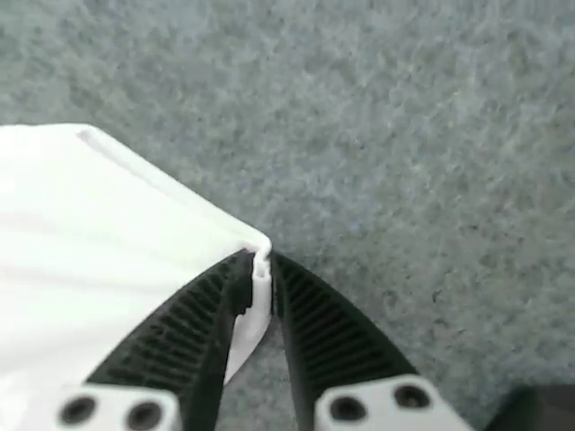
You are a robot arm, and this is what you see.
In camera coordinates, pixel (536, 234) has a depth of 0.12 m.
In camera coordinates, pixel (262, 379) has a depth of 0.13 m.
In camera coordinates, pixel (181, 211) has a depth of 0.11 m.
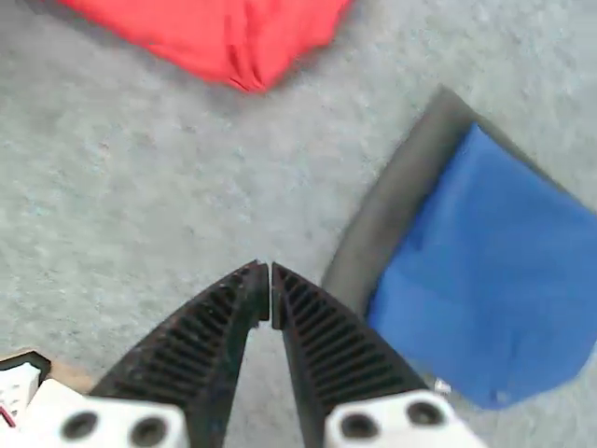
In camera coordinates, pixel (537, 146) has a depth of 0.29 m.
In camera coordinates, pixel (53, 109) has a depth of 0.23 m.
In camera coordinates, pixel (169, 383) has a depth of 0.08 m.
